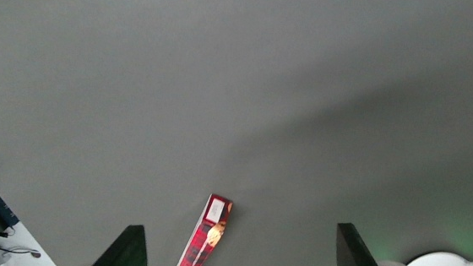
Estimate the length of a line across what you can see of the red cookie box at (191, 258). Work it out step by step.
True size ≈ 3.8 cm
Opposite edges: (181, 254), (203, 264)
Apparent size = √((203 - 181)² + (264 - 254)²) = 24 px
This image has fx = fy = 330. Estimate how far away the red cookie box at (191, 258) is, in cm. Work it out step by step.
Distance from the camera = focal length · true size / apparent size = 330 · 3.8 / 24 = 52.2 cm
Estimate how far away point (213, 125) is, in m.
0.535
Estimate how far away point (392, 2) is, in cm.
46.5
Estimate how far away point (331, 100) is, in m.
0.517
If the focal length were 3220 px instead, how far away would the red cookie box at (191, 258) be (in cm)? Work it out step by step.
Distance from the camera = focal length · true size / apparent size = 3220 · 3.8 / 24 = 509.8 cm
